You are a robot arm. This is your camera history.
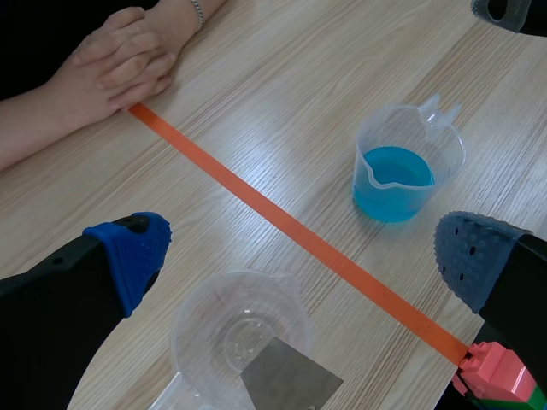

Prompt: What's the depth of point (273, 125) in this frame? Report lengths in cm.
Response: 42.2 cm

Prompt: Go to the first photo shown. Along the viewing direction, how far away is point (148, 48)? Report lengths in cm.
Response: 41.3 cm

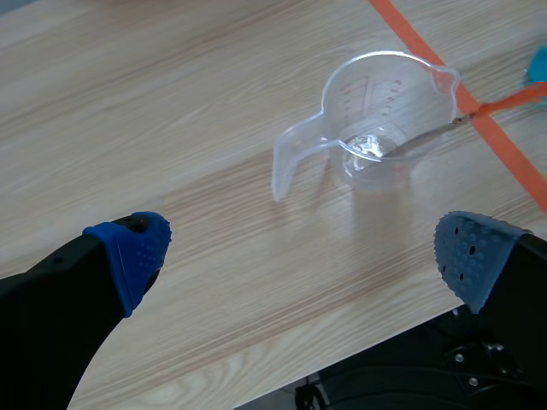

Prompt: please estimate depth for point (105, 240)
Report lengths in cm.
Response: 8.2 cm

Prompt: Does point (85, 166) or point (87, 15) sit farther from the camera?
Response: Point (87, 15)

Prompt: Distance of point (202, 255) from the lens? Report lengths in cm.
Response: 30.6 cm

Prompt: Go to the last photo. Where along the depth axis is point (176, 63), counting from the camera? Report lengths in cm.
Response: 40.1 cm

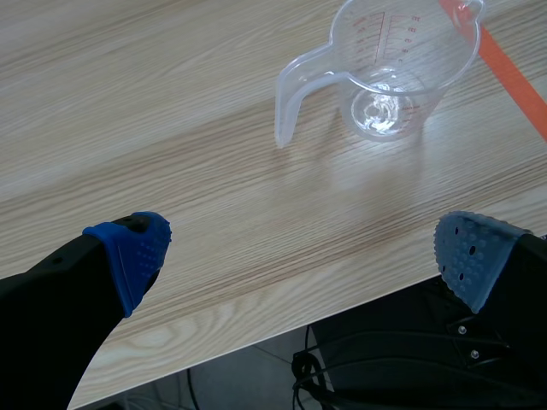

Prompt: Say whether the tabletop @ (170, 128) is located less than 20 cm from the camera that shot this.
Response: No

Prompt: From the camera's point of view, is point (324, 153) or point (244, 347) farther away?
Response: Point (324, 153)

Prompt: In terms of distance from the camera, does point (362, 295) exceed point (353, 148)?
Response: No

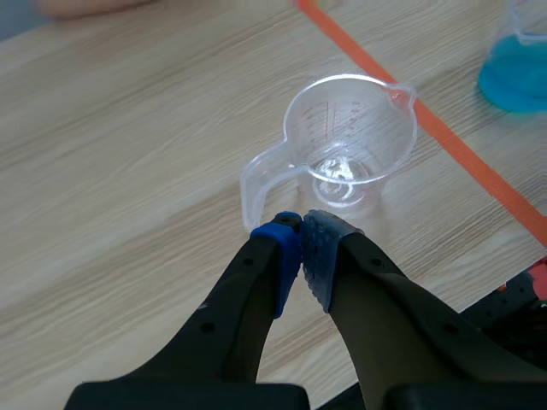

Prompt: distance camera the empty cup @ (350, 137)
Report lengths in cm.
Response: 31.8 cm

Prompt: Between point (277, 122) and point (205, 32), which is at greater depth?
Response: Point (205, 32)

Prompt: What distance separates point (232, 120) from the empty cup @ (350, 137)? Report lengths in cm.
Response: 13.0 cm

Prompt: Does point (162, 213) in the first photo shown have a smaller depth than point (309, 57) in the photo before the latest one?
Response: No

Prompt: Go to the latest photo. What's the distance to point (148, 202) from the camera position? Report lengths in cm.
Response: 33.3 cm

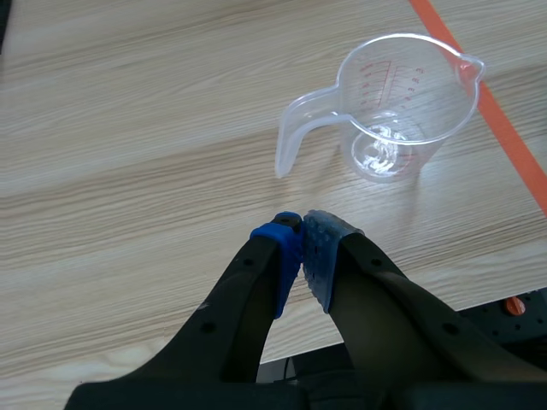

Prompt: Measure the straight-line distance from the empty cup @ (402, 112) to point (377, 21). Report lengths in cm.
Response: 13.7 cm

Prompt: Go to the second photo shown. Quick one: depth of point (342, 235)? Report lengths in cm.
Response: 29.6 cm

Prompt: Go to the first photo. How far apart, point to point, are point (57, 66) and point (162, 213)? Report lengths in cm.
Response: 29.4 cm

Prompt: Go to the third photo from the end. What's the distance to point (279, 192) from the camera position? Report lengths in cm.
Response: 28.6 cm

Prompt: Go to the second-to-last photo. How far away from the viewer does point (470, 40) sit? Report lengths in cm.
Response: 37.5 cm

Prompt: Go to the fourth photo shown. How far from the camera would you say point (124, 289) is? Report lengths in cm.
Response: 29.6 cm

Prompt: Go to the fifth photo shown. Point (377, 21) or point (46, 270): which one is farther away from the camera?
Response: Point (377, 21)

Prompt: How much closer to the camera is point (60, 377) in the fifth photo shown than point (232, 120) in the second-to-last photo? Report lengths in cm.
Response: 11.0 cm

